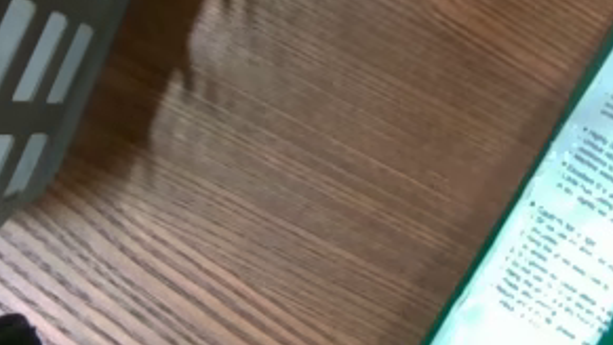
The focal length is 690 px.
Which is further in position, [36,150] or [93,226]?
[93,226]

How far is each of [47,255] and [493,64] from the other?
0.184 metres

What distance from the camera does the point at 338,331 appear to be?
0.263m

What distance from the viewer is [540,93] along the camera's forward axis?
0.819ft

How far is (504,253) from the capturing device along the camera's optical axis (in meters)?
0.239

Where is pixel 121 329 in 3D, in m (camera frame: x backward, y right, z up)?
(-0.274, -0.068, -0.058)

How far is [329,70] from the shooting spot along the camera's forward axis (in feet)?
0.853

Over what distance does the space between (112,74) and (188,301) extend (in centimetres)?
9.1

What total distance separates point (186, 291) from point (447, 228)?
10.1 cm

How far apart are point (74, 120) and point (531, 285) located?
0.577 feet

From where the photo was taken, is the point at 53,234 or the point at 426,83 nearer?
the point at 426,83

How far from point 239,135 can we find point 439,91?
7.8 cm

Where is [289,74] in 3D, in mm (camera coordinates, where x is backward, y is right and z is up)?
(-262, -6, 38)

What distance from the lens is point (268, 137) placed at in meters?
0.264

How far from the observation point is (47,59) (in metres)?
0.217

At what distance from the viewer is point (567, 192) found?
236mm

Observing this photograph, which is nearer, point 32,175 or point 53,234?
point 32,175

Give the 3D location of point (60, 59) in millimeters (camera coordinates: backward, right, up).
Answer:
(-226, -77, 36)

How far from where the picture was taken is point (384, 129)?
0.258 meters

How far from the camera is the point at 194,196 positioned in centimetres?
26.8

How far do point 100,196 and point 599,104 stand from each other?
0.623ft
